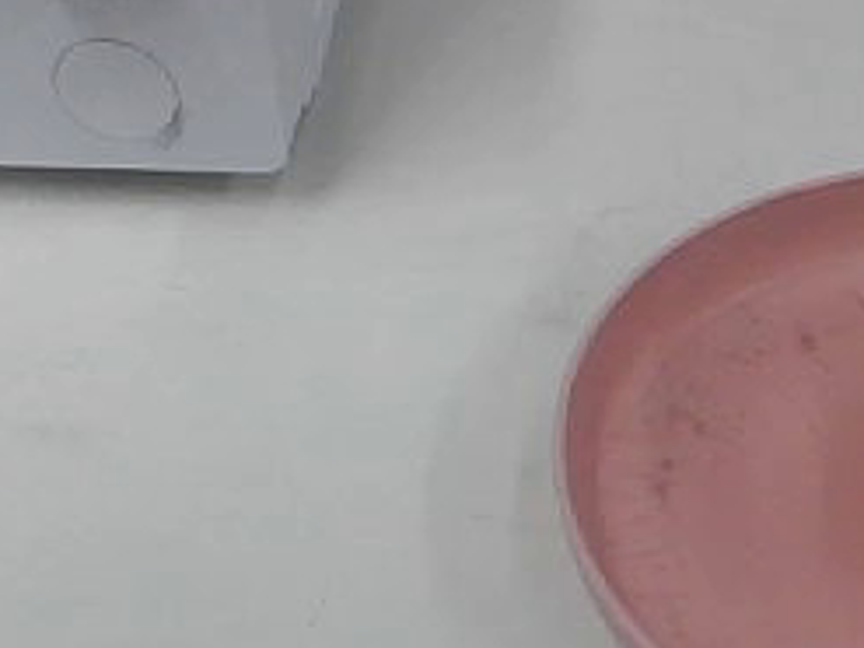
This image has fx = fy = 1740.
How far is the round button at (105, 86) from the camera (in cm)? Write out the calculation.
Physical size ≈ 3.7 cm
Opposite edges: (54, 74), (179, 105)
Apparent size = sqrt((179 - 54)^2 + (105 - 74)^2) = 129 px
Depth = focal length * physical size / apparent size = 1740 * 3.7 / 129 = 49.9 cm
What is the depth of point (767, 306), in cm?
48.9
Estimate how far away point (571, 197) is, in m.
0.534
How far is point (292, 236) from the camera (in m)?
0.530
